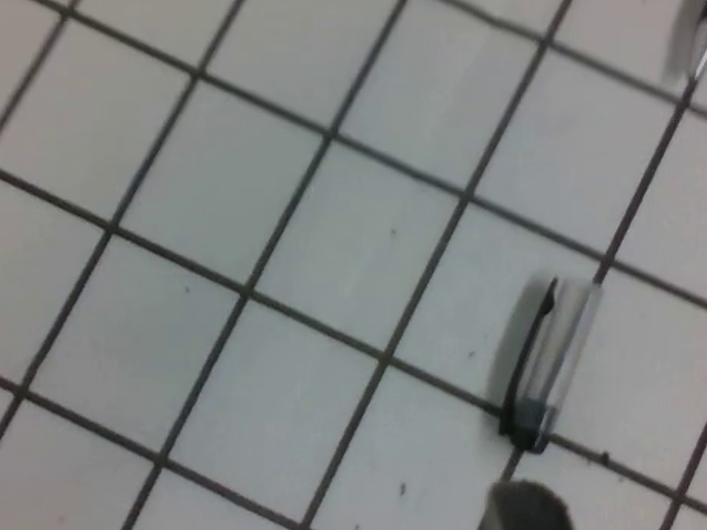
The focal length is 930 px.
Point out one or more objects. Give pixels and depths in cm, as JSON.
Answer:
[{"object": "cap", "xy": [547, 361], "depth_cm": 23.3}]

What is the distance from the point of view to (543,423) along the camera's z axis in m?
0.229

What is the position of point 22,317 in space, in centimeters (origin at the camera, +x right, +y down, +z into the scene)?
(-8.5, 1.3, 23.5)

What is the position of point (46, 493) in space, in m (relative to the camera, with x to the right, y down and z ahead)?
(-0.076, 0.057, 0.225)

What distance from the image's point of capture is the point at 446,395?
231mm

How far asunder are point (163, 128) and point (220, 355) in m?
0.063

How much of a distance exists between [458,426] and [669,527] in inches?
2.15

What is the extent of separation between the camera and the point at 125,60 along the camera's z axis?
252mm

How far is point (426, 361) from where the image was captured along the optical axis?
0.233m

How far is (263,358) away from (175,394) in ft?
0.078

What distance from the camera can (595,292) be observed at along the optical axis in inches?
9.33

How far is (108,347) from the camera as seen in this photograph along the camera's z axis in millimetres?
234

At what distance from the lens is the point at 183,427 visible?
229 mm

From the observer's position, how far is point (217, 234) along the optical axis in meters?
0.241
